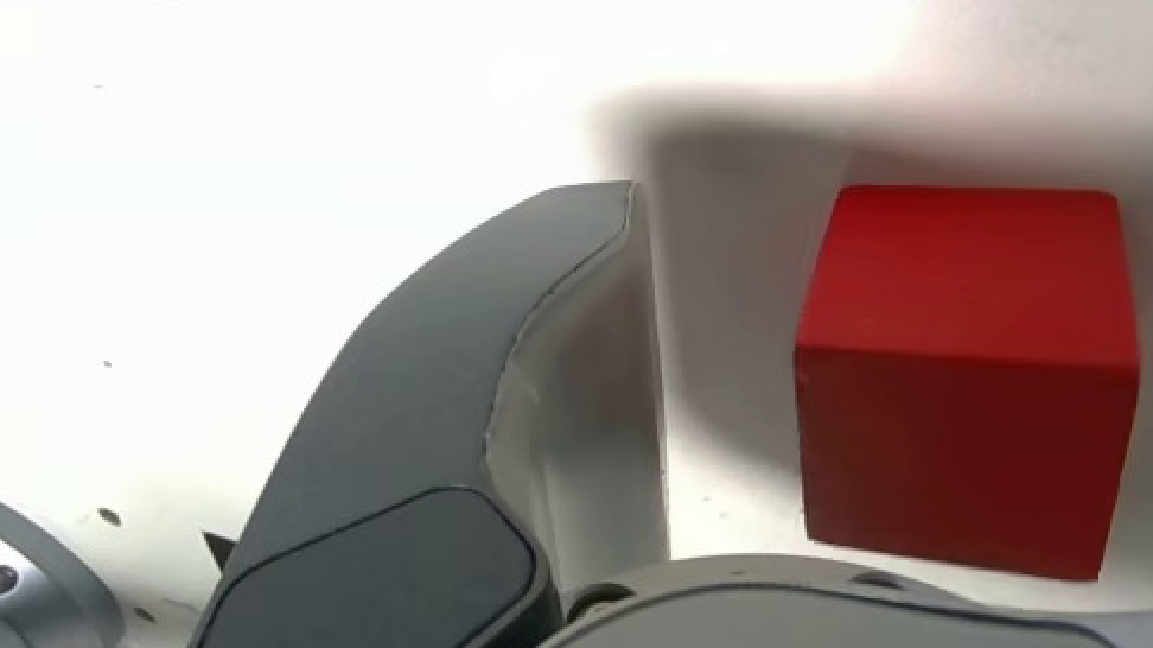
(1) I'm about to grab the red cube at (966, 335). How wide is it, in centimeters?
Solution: Approx. 3.7cm
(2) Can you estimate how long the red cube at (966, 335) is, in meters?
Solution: Approx. 0.053m
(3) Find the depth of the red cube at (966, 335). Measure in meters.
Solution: Approx. 0.107m
